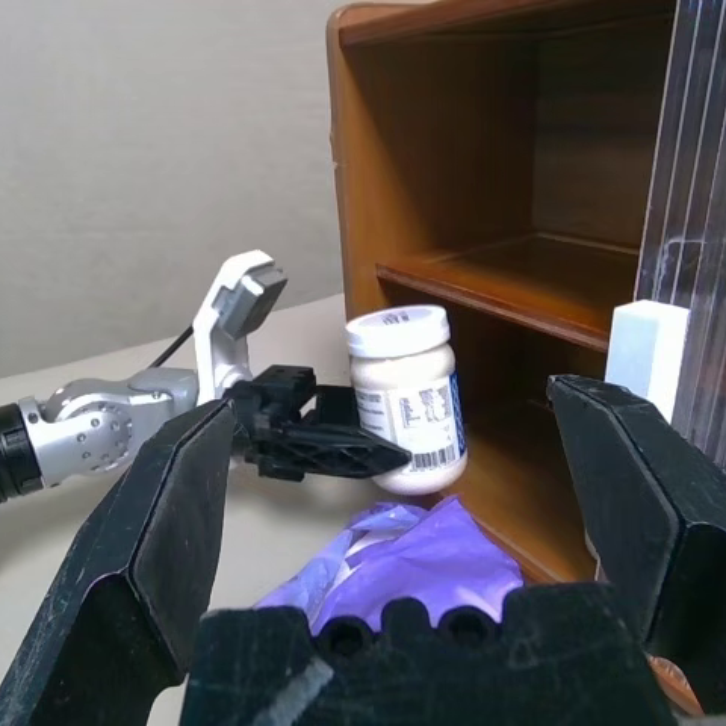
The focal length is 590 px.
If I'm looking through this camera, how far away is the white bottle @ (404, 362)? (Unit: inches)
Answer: About 11.9 in from the camera.
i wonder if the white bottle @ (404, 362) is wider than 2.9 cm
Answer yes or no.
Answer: yes
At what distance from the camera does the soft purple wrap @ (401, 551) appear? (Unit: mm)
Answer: I'd say 273 mm.
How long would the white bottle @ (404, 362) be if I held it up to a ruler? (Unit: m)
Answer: It measures roughly 0.102 m.
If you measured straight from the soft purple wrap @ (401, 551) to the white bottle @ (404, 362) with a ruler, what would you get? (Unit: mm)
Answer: approx 93 mm
